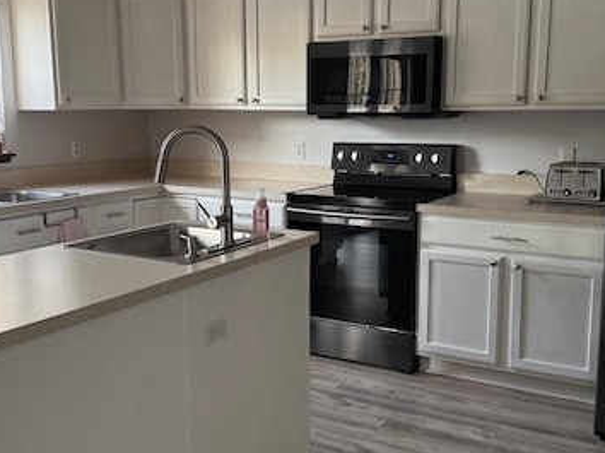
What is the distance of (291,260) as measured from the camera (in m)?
2.64

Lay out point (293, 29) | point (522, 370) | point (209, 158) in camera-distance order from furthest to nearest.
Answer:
point (209, 158) > point (293, 29) > point (522, 370)

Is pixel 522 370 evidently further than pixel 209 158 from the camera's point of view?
No

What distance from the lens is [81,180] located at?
4.72 metres

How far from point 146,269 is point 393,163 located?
2.40 metres

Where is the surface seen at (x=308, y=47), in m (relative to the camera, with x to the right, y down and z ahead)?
(0.03, -0.99, 4.13)

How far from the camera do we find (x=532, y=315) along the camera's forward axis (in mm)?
3505

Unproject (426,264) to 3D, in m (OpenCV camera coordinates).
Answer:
(0.62, 0.19, 3.73)

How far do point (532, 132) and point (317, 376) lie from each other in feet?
5.60

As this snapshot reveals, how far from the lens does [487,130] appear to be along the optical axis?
4.09 m

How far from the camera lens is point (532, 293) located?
3.49 meters

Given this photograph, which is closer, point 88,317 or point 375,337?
point 88,317

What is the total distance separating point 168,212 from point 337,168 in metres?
1.06

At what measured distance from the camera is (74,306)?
179 cm

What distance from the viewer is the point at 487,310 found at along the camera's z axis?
3612mm

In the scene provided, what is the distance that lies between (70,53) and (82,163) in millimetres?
802

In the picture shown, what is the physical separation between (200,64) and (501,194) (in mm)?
1951

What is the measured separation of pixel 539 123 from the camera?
3934mm

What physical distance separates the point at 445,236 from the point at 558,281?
1.85 ft

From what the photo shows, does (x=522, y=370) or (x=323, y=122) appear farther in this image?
(x=323, y=122)

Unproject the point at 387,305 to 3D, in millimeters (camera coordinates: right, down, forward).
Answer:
(435, 405, 3865)

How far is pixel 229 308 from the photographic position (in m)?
2.36

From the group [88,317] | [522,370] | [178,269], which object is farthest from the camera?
[522,370]
